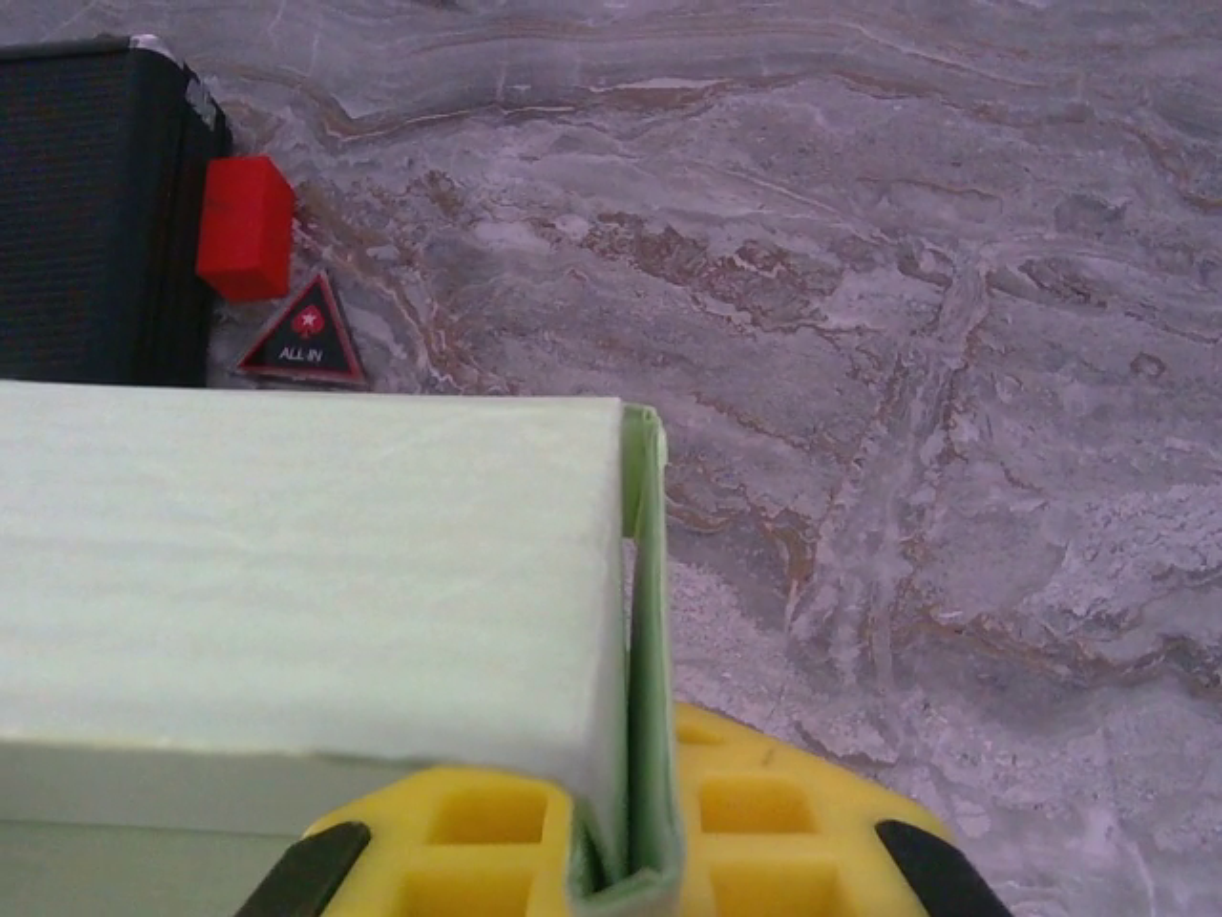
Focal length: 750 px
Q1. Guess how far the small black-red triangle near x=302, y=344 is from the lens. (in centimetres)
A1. 34.5

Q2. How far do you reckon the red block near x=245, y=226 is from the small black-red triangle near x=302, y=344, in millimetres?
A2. 59

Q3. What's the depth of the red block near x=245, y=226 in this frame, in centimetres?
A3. 33.9

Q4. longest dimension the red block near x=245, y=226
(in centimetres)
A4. 6.9

